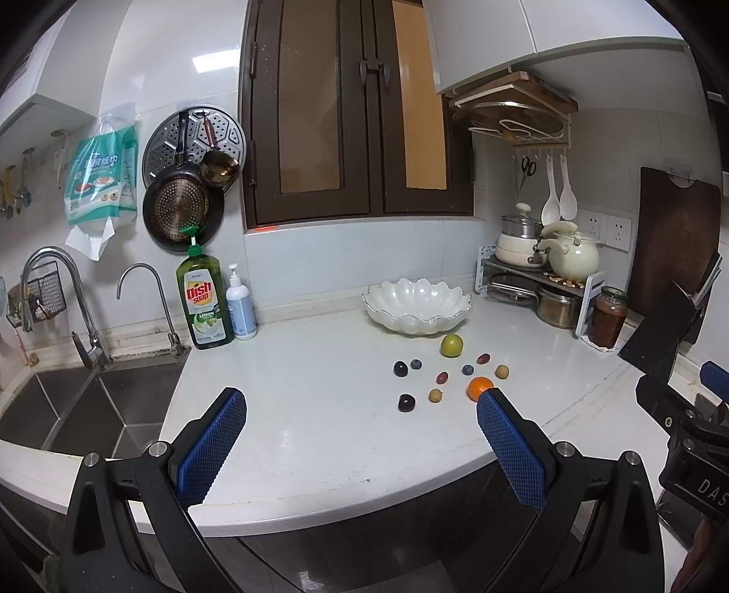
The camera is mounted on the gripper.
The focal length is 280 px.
Q1. What's the distance between the bowl seen at (416, 307) and the dish soap bottle seen at (204, 300) (inches)? No need to be exact. Write numbers in words.
A1. Twenty-two inches

Q2. From the camera's point of view, which is nearer: pixel (547, 122) or pixel (561, 396)?
A2. Pixel (561, 396)

Q3. I need to know: is the bowl seen at (416, 307) nearer the camera than pixel (202, 194) is?
A3. No

Q4. What's the camera's distance to the dish soap bottle seen at (204, 300) (inches)? No need to be exact. Write numbers in words.
A4. Twenty-three inches

Q5. Which is the more faraway one, pixel (295, 403) or pixel (132, 281)?
A5. Pixel (132, 281)

Q6. What's the distance from my viewpoint to pixel (367, 231) (inches)? No need to be exact. Write numbers in words.
A6. Thirty inches

Q7. what is distance of pixel (366, 548) to the camera
Measure in inches. No need to be exact. Write numbers in words.
A7. Fourteen inches

